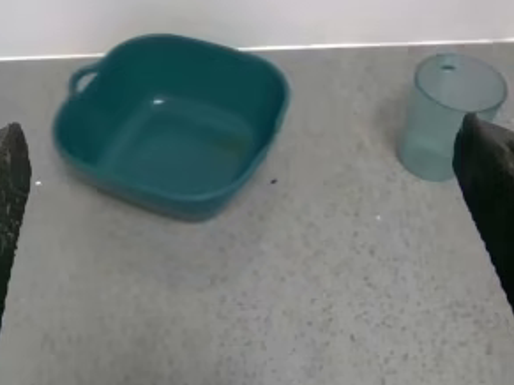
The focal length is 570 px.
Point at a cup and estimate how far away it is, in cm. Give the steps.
Position in the image: (460, 87)
Edge pixels: (408, 168), (476, 59)
Apparent span = sqrt((476 - 408)**2 + (168 - 59)**2) = 128 px
Physical span ~ 12.8 cm
Distance from the camera = focal length * physical span / apparent span = 570 * 12.8 / 128 = 57.0 cm
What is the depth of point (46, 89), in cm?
71.9
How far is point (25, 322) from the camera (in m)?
0.511
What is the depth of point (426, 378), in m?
0.467
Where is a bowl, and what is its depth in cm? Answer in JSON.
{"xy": [165, 128], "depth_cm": 66.2}
